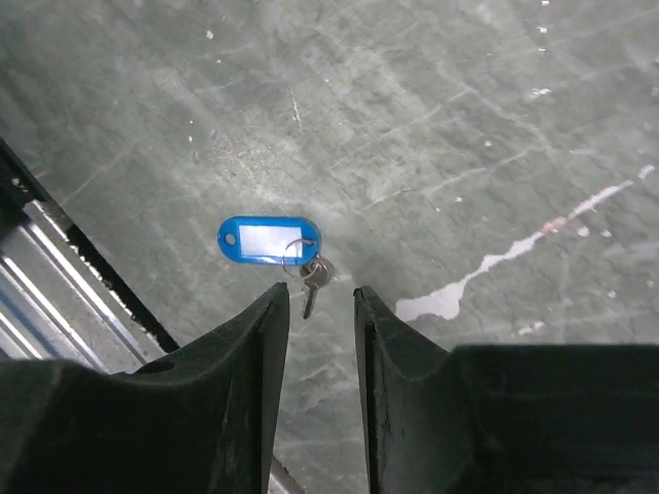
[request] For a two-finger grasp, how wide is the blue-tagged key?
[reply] 2.2cm.
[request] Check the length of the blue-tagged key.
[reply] 5.0cm.
